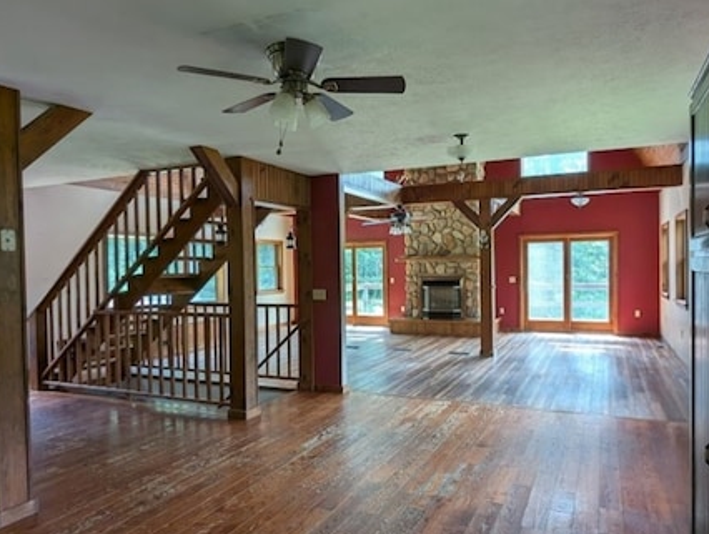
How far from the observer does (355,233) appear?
43.5ft

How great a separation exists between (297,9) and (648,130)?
3269 millimetres

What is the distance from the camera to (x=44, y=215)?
25.1 ft

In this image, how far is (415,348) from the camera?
9.32m

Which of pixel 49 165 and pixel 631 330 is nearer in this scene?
pixel 49 165

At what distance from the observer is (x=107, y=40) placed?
8.41 feet

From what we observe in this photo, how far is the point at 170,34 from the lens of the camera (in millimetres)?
2490

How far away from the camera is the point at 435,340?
1032 cm

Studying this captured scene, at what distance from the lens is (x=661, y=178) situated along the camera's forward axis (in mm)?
6894

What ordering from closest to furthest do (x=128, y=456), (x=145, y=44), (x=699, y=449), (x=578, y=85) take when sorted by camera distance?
1. (x=699, y=449)
2. (x=145, y=44)
3. (x=578, y=85)
4. (x=128, y=456)

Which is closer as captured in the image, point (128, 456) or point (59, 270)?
point (128, 456)

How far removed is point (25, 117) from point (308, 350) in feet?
11.8

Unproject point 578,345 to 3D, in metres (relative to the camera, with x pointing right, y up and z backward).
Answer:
(4.02, -1.41, -9.35)

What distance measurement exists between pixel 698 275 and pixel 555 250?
31.1ft

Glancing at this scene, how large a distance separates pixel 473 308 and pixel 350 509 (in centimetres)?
857

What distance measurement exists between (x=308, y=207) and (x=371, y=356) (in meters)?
3.26

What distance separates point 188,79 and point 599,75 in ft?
7.62

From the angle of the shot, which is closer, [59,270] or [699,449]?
[699,449]

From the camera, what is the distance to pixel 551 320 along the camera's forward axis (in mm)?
11204

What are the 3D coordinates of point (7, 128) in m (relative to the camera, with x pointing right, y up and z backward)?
(-1.97, 0.78, -3.16)

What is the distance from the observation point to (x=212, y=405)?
5517 millimetres

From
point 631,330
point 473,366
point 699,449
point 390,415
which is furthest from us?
point 631,330

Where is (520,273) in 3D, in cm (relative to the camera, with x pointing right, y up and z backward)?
(363, -15, -1149)
